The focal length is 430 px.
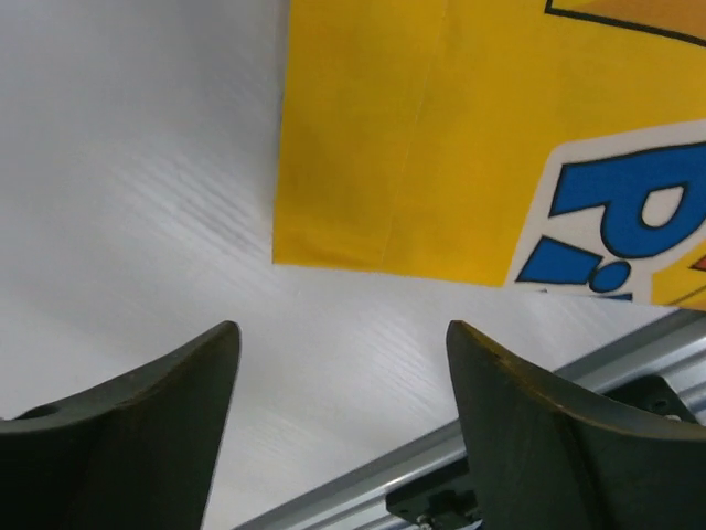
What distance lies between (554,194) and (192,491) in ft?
0.491

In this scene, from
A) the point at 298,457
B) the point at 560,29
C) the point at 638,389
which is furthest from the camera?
the point at 298,457

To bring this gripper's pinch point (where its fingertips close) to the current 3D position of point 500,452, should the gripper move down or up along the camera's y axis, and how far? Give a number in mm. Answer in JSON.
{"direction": "down", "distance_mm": 22}

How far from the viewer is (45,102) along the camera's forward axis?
13.1 cm

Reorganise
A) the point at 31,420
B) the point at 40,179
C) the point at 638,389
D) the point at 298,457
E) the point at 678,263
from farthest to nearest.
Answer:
the point at 298,457, the point at 638,389, the point at 678,263, the point at 40,179, the point at 31,420

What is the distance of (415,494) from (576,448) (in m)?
0.265

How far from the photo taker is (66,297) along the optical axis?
17.9cm

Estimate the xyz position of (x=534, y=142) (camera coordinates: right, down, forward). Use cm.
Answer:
(6.1, -4.2, 14.5)

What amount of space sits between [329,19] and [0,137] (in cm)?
11.1

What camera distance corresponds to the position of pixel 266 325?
0.640ft

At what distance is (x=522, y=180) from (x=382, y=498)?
0.257 m

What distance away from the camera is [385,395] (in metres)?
0.233

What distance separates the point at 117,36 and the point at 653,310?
239 mm

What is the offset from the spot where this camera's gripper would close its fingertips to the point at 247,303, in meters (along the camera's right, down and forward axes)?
(-0.041, -0.005, 0.037)

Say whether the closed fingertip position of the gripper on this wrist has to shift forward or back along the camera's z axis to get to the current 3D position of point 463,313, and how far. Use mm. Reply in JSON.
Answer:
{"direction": "forward", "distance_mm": 46}

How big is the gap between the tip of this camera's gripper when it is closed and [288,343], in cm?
6.2

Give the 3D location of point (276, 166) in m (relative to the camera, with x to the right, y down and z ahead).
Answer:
(-0.026, -0.035, 0.147)

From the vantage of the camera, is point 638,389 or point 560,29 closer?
point 560,29

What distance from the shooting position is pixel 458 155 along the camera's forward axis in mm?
147

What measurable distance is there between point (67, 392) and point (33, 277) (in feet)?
0.255

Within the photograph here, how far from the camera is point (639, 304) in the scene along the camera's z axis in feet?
0.648

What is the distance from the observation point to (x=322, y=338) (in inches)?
7.96

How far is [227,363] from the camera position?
0.439 ft

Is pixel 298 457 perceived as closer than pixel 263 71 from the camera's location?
No

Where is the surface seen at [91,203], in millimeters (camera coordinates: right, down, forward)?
(-93, -23, 153)

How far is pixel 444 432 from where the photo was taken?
0.263 m

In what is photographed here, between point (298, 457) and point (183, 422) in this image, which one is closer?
point (183, 422)
